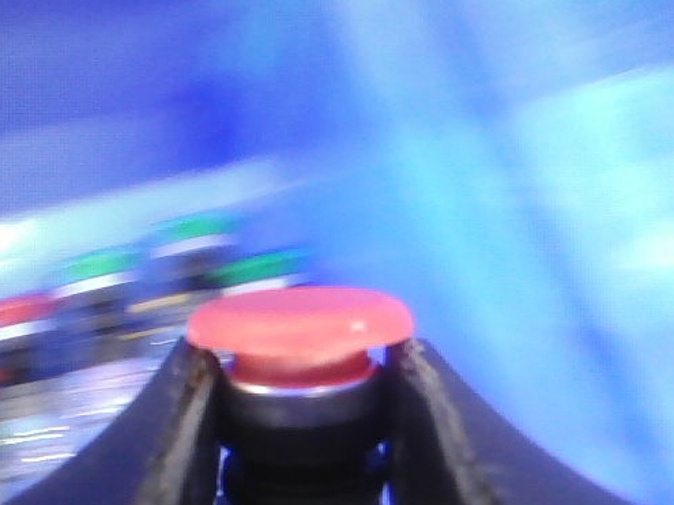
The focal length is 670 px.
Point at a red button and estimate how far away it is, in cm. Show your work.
Position in the image: (293, 336)
Edges: (187, 336), (409, 336)
Size in the image = 409 - 187 = 222 px
Actual size ≈ 3.1 cm
Depth = focal length × actual size / size in the image = 670 × 3.1 / 222 = 9.4 cm
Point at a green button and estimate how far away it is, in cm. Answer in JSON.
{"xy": [248, 272], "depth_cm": 35.3}
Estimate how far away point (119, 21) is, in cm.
30.9
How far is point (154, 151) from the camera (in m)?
0.39
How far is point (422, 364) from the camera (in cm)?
8.8
